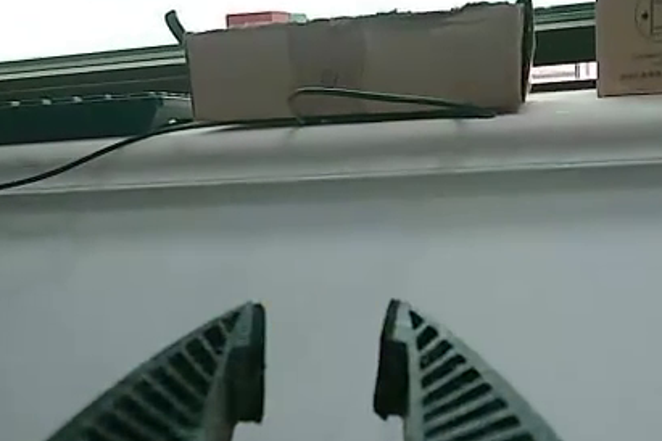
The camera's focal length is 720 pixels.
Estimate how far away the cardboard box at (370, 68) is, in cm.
38.2
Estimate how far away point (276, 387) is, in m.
0.447
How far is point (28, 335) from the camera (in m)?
0.476
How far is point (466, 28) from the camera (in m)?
0.360
